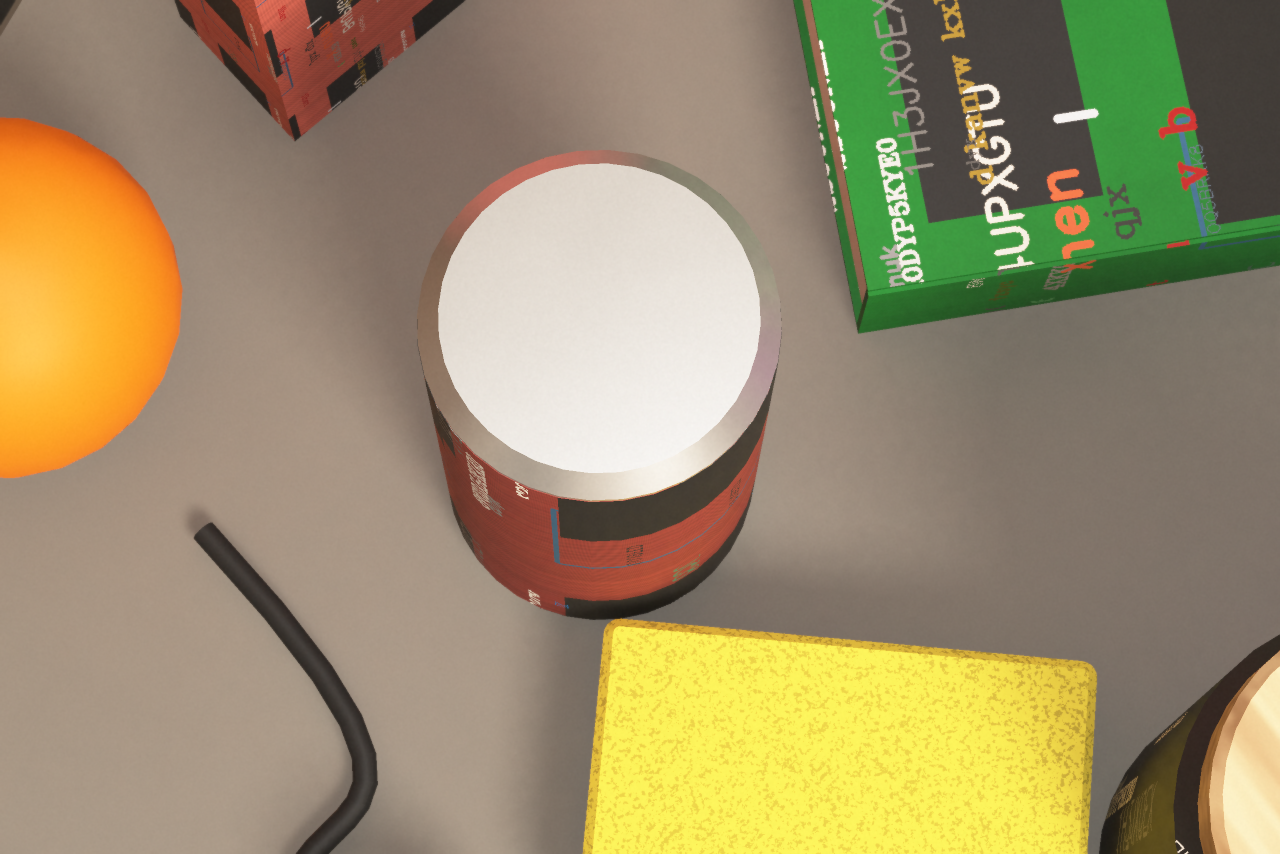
Q1. which is nearer, the surface at x=189, y=21 or the can @ x=599, y=378
Answer in a sentence.
A1. Of the surface at x=189, y=21 and the can @ x=599, y=378, the one in front from the camera's view is the can @ x=599, y=378.

Q2. What distance separates the surface at x=939, y=0 from the camera (centimeters)? Answer in a sentence.
A2. In this image, the depth of the surface at x=939, y=0 is roughly 67.8 centimetres.

Q3. Which of the surface at x=38, y=23 or the surface at x=1190, y=719 is the shorter distance from the camera? Answer in a sentence.
A3. Measured from the camera, the closer of the surface at x=38, y=23 and the surface at x=1190, y=719 is the surface at x=1190, y=719.

Q4. Can you tell how far the surface at x=599, y=613 is from the camera (centimeters)? Answer in a sentence.
A4. The depth at the surface at x=599, y=613 is 66.2 centimetres.

Q5. I'd like the distance from the camera to the surface at x=1148, y=183. [centimeters] Answer in a sentence.
A5. The distance from the camera to the surface at x=1148, y=183 comes out to 66.8 centimetres.

